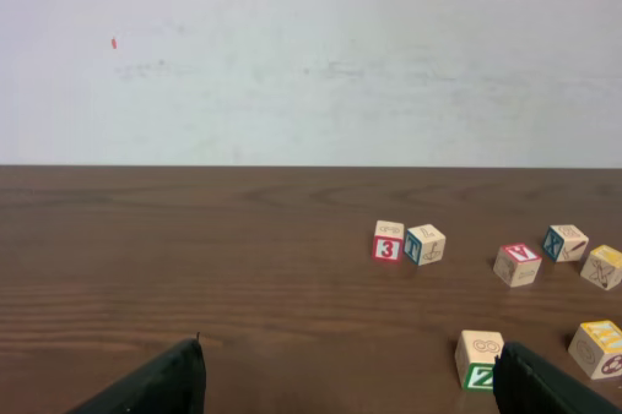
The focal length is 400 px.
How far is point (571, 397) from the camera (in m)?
0.067
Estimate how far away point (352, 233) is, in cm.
45.5
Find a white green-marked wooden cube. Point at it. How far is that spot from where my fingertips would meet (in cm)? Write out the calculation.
Where the fingertips would meet: pixel (347, 362), depth ≈ 9.5 cm
White green-marked wooden cube: pixel (480, 344), depth ≈ 28.4 cm
Forward = object depth − fingertip depth = 28.4 − 9.5 = 18.9 cm
Right of the fingertips ≈ 9.3 cm
Down from the fingertips ≈ 5.5 cm
Distance = √(forward² + right² + down²) = √(18.9² + 9.3² + 5.5²) = 21.8 cm
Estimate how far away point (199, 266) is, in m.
0.387
